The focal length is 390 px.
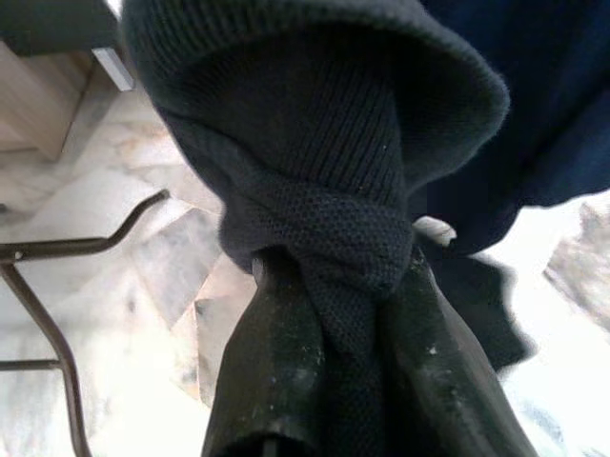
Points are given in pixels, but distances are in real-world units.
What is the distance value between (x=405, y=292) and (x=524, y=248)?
901mm

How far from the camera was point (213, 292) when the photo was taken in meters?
0.85

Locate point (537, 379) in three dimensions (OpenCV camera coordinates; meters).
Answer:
(0.423, 0.280, 0.713)

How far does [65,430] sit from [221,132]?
90.6 centimetres

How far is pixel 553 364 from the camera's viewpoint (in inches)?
28.50

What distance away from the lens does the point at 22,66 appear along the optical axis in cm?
95.5

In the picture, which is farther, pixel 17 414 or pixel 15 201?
pixel 15 201

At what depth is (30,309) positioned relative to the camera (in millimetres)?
604

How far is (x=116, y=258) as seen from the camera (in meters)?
0.91

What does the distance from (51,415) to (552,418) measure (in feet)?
3.10

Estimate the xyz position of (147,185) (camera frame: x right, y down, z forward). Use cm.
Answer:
(-42.4, -11.5, 100.7)

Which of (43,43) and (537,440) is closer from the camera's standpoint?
(537,440)

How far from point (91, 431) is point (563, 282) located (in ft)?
3.24

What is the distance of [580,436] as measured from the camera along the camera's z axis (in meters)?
0.67

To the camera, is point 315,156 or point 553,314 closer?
point 315,156

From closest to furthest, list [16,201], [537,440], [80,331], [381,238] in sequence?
[381,238]
[537,440]
[80,331]
[16,201]

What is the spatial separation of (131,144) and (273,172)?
115.5 centimetres

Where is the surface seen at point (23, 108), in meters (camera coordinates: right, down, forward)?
(-0.711, -0.302, 0.952)

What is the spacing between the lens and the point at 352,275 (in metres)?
0.06

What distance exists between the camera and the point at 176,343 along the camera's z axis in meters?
0.80

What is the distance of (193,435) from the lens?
71.8 centimetres

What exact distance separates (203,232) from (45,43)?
1.965 ft

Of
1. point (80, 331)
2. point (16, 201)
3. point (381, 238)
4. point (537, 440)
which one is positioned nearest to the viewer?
point (381, 238)
